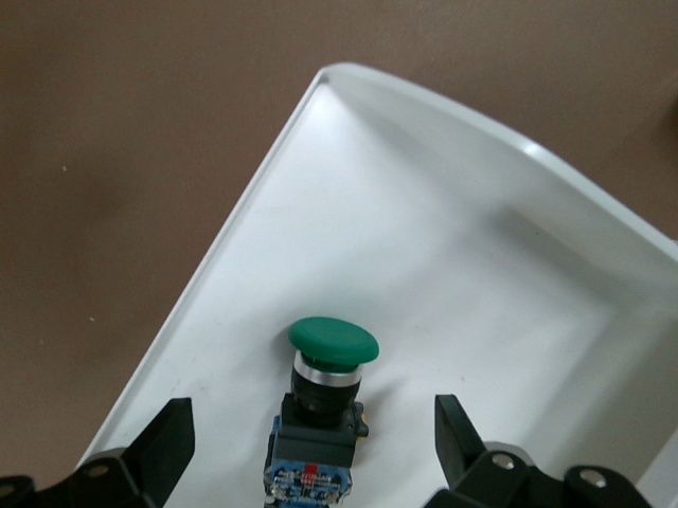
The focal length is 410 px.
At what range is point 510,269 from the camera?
19.8cm

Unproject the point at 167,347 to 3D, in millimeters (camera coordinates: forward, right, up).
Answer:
(188, -80, -42)

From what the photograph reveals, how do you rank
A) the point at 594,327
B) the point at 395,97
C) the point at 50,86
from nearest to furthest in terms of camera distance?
the point at 395,97
the point at 594,327
the point at 50,86

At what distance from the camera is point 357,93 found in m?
0.17

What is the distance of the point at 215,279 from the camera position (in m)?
0.18

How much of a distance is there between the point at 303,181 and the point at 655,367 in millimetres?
173

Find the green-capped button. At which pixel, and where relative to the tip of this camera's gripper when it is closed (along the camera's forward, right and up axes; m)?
[331, 373], offset (0.001, 0.007, 0.012)

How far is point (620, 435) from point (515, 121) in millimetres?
188

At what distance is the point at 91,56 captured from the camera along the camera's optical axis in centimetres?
23.8

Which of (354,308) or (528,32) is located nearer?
(354,308)

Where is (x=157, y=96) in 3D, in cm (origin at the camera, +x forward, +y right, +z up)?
(24.4, -11.1, 9.5)

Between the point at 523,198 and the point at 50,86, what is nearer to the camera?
the point at 523,198

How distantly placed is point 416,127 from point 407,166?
0.02 m

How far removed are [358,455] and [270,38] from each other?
0.24 m

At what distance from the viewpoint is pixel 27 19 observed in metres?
0.23

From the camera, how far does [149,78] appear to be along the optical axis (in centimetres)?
24.2

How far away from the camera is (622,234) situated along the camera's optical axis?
178mm

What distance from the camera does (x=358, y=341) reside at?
173 mm
